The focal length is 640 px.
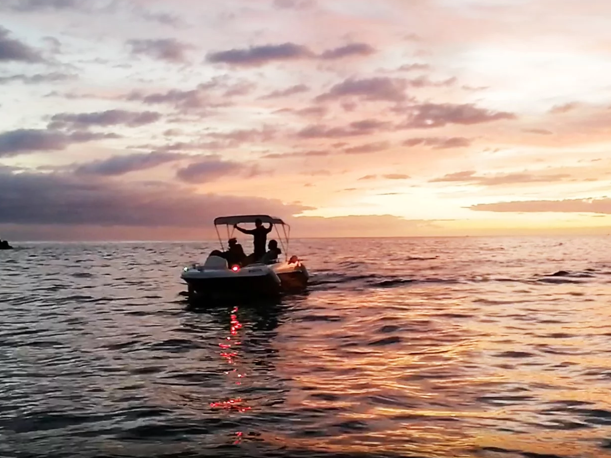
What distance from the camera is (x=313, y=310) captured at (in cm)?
2245

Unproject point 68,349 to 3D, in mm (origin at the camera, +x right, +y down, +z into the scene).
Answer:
(-5621, 2854, 15029)

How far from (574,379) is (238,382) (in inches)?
233

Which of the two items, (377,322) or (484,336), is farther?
(377,322)

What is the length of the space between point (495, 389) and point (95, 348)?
921 cm

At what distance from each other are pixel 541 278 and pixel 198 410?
101ft

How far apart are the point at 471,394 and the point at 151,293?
21.8m

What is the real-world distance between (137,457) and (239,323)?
12.2 metres

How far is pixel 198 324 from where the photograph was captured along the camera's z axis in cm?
1928

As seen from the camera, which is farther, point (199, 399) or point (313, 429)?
point (199, 399)

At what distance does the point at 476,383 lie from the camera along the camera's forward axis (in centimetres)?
1108

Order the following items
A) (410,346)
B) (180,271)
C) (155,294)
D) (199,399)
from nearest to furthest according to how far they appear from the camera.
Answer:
(199,399) → (410,346) → (155,294) → (180,271)

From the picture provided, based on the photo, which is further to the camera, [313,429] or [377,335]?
[377,335]

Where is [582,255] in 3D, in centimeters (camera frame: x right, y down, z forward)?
(2879, 275, 6703)

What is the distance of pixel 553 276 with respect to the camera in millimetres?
37204

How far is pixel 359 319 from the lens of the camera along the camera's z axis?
65.1ft

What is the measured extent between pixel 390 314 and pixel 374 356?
24.2ft

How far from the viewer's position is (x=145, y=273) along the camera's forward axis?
1818 inches

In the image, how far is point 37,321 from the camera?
19993 mm

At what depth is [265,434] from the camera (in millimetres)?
8267

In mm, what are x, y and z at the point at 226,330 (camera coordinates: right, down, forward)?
(-2242, 2888, 18002)

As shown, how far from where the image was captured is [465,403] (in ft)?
31.9

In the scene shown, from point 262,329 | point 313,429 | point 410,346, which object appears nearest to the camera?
point 313,429
